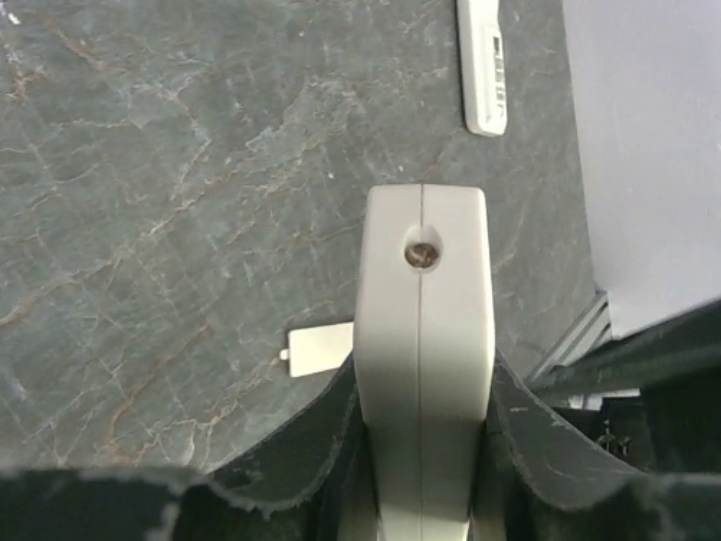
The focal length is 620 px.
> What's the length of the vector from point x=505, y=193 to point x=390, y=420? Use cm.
About 46.5cm, straight-line.
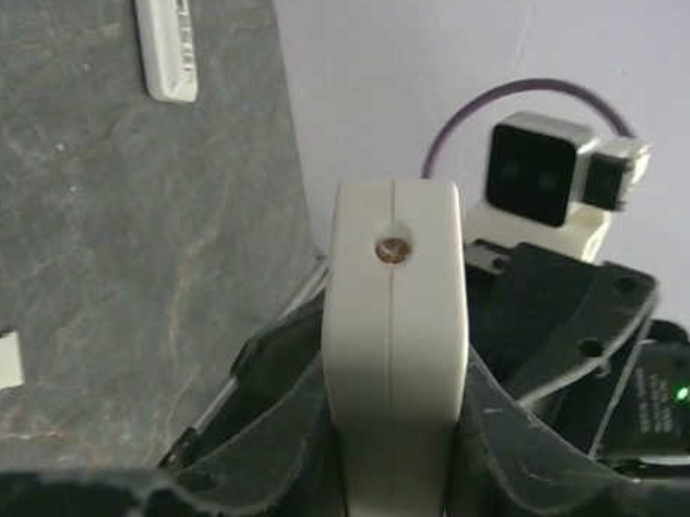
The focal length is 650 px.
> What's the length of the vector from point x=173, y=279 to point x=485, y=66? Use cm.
About 43.0cm, straight-line.
